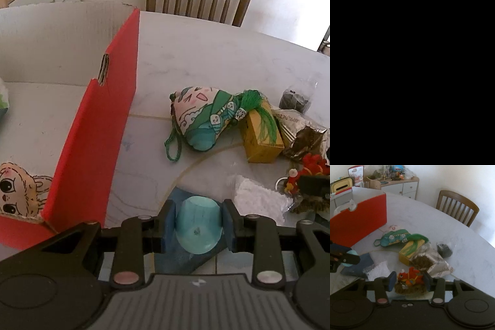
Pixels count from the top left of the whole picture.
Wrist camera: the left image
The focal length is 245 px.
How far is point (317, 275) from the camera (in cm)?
5.6
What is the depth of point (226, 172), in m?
0.24
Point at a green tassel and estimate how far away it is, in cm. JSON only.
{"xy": [261, 116], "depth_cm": 24.9}
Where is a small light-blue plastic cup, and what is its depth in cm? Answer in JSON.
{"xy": [197, 223], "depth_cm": 13.4}
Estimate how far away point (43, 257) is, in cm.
6.0
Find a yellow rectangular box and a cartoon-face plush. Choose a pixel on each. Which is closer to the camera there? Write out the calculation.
Yellow rectangular box: at (261, 138), depth ≈ 23.0 cm
Cartoon-face plush: at (15, 187), depth ≈ 14.2 cm
Comparison: 14.2 < 23.0
Answer: cartoon-face plush
